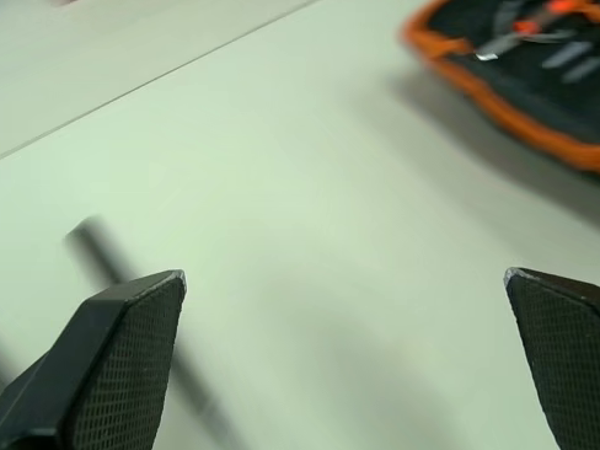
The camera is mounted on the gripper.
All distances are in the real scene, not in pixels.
* **Distance (pixel (355, 362), pixel (459, 170)):** 3.8 inches
* **3D distance between pixel (571, 150) and pixel (579, 369):** 5.3 inches
* **pixel (71, 378) camera range:** 2.4 inches
* **depth at pixel (347, 102):** 9.0 inches
* **depth reading for pixel (571, 150):** 7.3 inches
